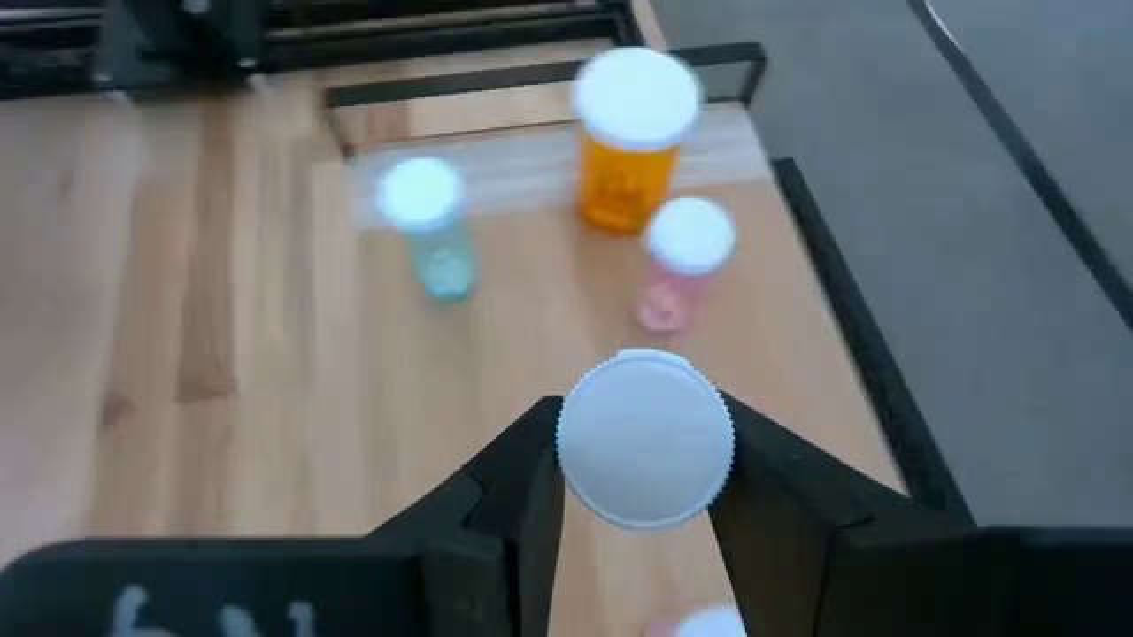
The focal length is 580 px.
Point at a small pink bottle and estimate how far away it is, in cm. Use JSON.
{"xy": [691, 236], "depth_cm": 18.1}
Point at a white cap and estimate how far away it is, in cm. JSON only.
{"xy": [643, 434], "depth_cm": 8.5}
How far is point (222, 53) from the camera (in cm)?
45.2
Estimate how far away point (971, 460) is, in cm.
119.0
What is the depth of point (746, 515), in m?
0.08
